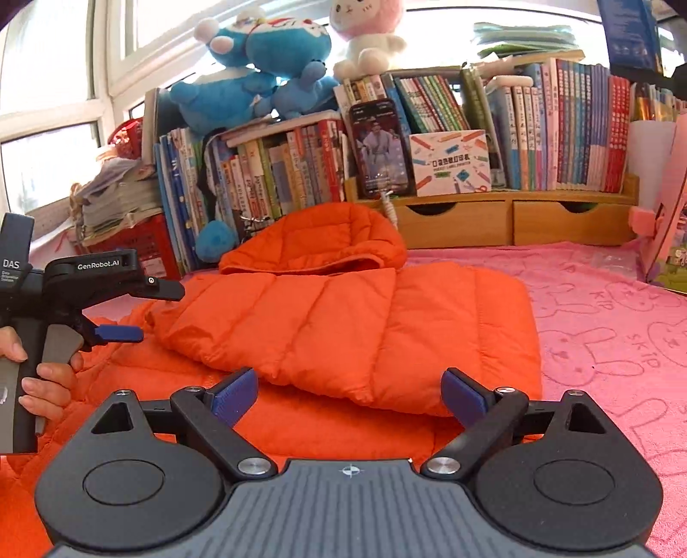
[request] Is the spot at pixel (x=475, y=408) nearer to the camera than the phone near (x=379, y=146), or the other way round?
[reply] The spot at pixel (x=475, y=408)
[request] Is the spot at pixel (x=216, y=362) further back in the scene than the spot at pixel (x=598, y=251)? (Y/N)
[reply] N
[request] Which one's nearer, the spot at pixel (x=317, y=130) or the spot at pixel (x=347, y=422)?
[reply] The spot at pixel (x=347, y=422)
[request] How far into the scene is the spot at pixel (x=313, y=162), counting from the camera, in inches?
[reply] 19.6 inches
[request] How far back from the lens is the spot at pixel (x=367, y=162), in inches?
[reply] 18.6 inches
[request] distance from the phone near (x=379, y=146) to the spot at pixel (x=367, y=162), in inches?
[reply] 1.3 inches
